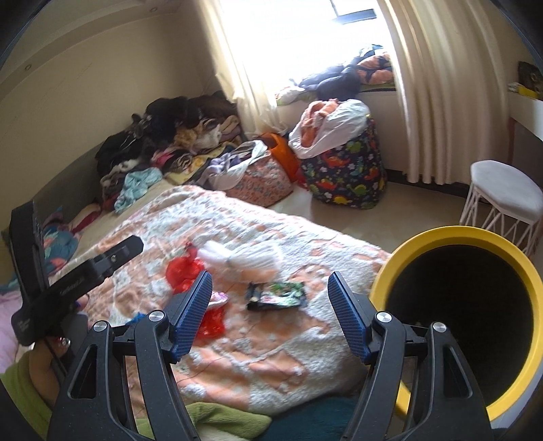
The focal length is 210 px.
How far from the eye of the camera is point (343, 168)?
1.015 meters

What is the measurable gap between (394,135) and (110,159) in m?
2.150

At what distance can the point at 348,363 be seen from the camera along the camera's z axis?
193 mm

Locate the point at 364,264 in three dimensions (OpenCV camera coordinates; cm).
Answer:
(13.5, 6.0, 27.5)

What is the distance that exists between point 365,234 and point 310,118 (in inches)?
27.13

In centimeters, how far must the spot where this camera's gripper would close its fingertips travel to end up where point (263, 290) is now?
13.6

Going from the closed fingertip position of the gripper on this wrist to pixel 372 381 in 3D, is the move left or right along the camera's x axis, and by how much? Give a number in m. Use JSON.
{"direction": "right", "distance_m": 0.032}

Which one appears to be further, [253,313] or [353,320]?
[253,313]

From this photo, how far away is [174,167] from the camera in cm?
152.9

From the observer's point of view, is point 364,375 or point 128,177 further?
point 128,177

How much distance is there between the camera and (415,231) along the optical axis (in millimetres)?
870

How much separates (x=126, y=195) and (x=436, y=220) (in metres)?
1.843

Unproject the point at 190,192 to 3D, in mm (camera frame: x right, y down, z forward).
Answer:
(-285, -109, 703)

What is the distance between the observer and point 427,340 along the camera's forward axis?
0.197 feet

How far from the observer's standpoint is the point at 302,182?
1609 mm

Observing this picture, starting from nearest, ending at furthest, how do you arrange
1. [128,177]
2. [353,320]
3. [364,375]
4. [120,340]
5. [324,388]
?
[120,340] → [353,320] → [324,388] → [364,375] → [128,177]

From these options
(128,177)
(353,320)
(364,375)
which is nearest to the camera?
(353,320)

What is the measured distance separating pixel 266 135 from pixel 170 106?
0.884 meters

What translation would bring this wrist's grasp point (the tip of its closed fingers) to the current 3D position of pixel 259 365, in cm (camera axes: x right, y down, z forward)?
(-1.4, 11.7, 5.6)

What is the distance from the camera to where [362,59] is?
3.118 feet

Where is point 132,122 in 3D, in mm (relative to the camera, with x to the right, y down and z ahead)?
(-1538, -1109, 1738)

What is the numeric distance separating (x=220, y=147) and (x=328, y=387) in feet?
5.974

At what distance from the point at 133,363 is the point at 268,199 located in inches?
53.07

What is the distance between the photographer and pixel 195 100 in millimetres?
1625

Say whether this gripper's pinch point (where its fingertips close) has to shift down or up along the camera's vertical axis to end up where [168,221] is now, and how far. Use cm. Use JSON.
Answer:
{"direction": "up", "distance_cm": 4.2}

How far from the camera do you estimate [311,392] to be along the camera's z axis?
170mm

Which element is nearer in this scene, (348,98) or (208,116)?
(348,98)
